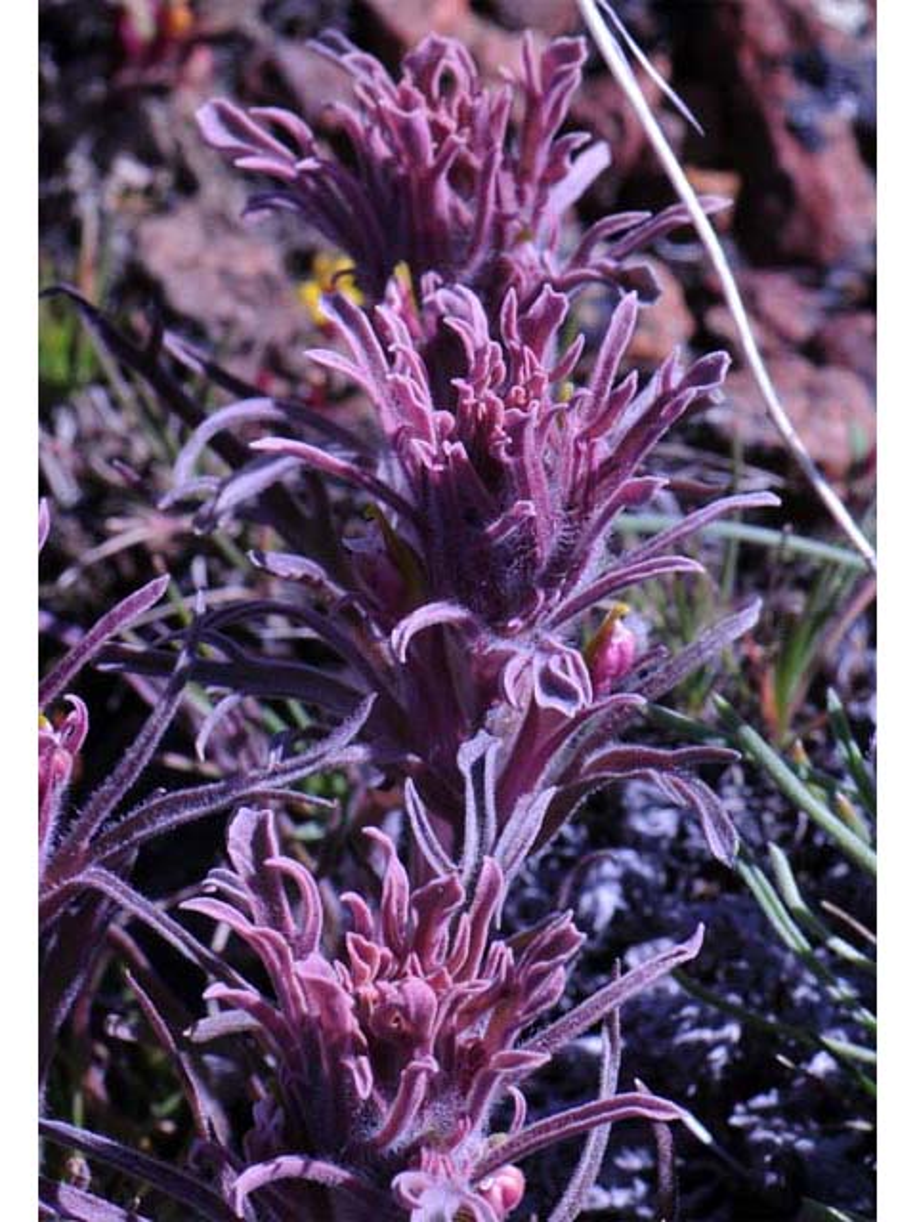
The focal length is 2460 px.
[request] will need to grip the bud at (610, 650), how wide is it
Use mm. Just the number.
[reply] 5
[request] Nearer to camera: the bud at (610, 650), or the flower cluster at (400, 1035)?
[reply] flower cluster
[request] Set the gripper width for the flower cluster at (400, 1035): how wide is it? Use mm. Just the number.
[reply] 49
[request] How long would a straight line from the flower cluster at (400, 1035) to the bud at (610, 650) be? Use mm. Just the number.
[reply] 55
